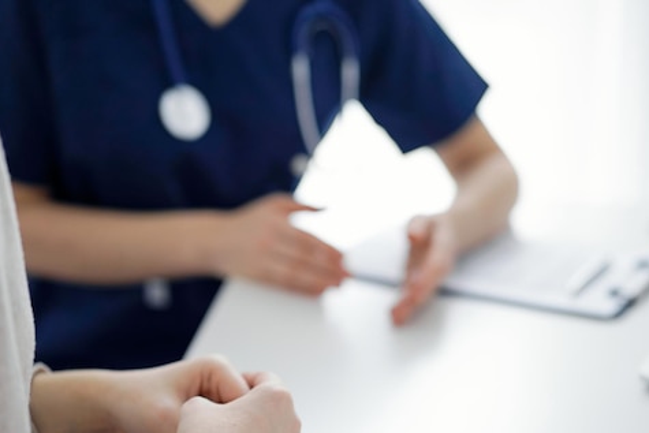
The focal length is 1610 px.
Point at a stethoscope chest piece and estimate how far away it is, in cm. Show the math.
Pixel: (185, 112)
Edge pixels: (168, 89), (200, 137)
Apparent size = sqrt((200 - 168)**2 + (137 - 89)**2) = 58 px
Actual size ~ 5.1 cm
Depth = focal length * actual size / apparent size = 1610 * 5.1 / 58 = 141.6 cm
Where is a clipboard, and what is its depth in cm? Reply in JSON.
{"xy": [526, 273], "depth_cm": 134.1}
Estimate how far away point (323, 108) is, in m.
1.53
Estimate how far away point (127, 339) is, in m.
1.48
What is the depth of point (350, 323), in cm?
127.1
